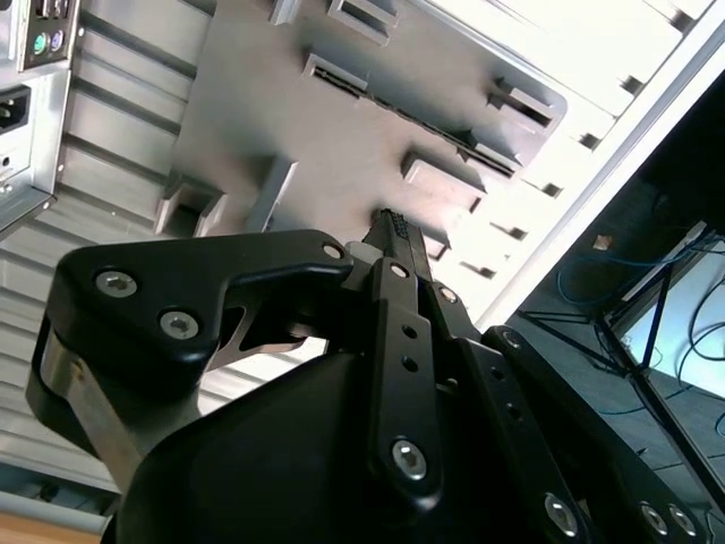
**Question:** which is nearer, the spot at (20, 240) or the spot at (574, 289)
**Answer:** the spot at (20, 240)

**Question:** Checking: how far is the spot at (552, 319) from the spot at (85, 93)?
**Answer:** 131.5 centimetres

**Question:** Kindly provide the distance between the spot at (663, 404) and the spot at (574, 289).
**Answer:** 39.9 centimetres

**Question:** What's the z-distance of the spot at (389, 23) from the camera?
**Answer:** 23.5 centimetres

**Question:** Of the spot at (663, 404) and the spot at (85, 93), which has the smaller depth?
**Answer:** the spot at (85, 93)

